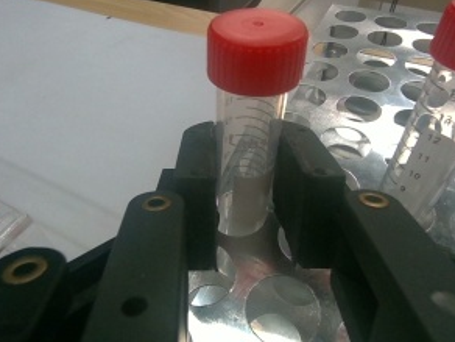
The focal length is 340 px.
The red cap at <256, 36> lies at roughly 2.4 in from the camera.
The red cap at <256, 36> is roughly 0.7 in across.
